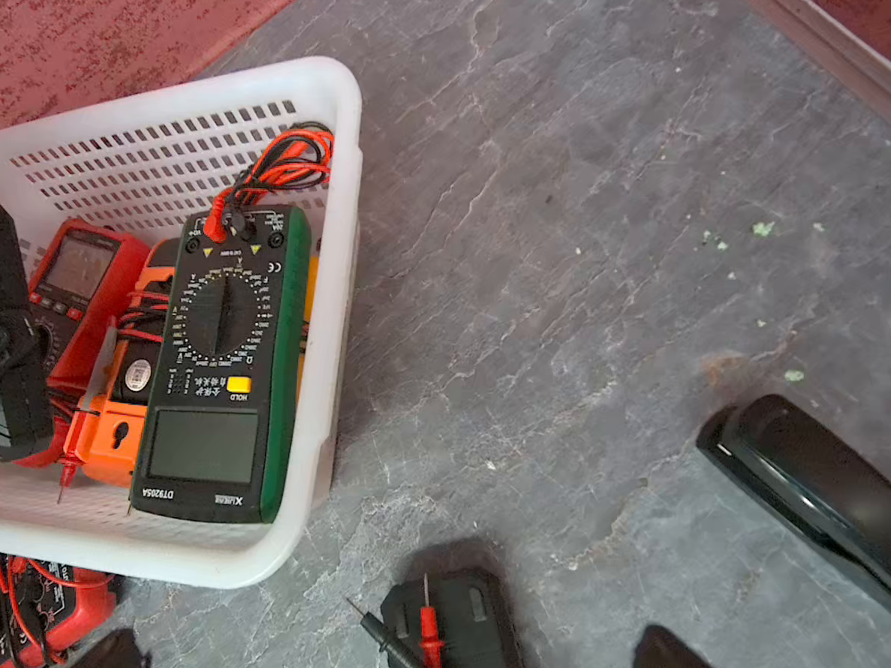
Would you be wrong to say the green-edged multimeter at pixel column 221, row 367 is in neither the centre nor the left of the picture? yes
Is the green-edged multimeter at pixel column 221, row 367 most distant from the left or right edge of the photo? right
Sweeping right in the camera image, does the gripper travel toward or away from the orange multimeter at pixel column 92, row 430? away from
If the wrist camera were aimed at the orange multimeter at pixel column 92, row 430, which way should it pan to aim at the black stapler, right or left? right
Suppose someone stood far beyond both objects, looking straight back toward the camera. Which would be farther from them, the black stapler or the orange multimeter at pixel column 92, row 430? the black stapler
Does the orange multimeter at pixel column 92, row 430 fall short of being as close to the camera as the black stapler? yes
